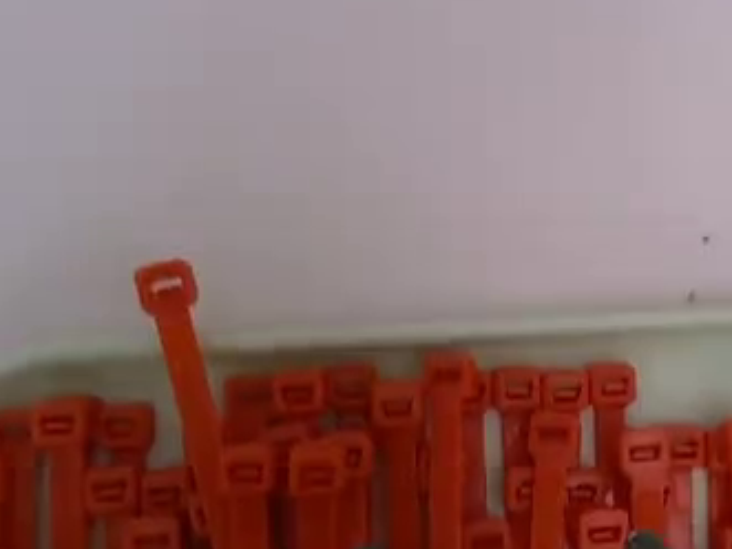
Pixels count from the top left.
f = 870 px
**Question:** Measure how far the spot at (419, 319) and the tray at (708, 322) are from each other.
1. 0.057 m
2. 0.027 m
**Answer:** 1

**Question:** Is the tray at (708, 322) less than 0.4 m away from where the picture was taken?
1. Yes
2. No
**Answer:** 1

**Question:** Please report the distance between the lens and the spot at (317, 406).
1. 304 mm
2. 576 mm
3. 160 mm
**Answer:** 3

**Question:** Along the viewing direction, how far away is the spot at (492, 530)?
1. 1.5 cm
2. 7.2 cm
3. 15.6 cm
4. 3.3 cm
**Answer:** 3

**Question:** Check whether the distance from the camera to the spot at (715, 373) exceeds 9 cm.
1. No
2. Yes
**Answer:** 2

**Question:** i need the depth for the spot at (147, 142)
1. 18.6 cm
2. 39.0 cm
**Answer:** 1

